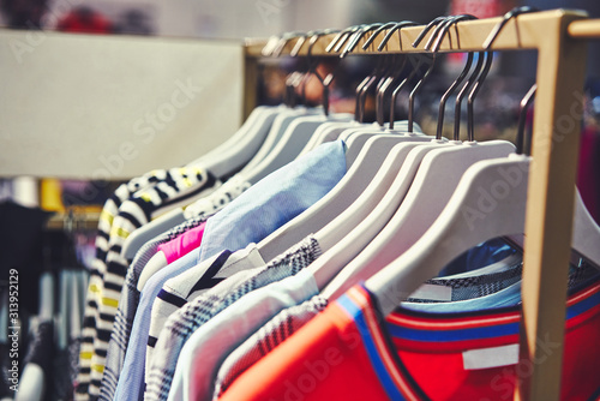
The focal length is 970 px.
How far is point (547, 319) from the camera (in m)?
0.78
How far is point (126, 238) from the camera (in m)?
1.08
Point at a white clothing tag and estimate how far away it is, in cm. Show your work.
Location: (491, 357)
Opposite edges: (462, 361), (517, 353)
Apparent size = sqrt((517 - 462)**2 + (361 - 353)**2) = 56 px
Real size ~ 4.9 cm
Distance from the camera = focal length * real size / apparent size = 970 * 4.9 / 56 = 84.9 cm
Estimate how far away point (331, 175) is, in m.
0.95
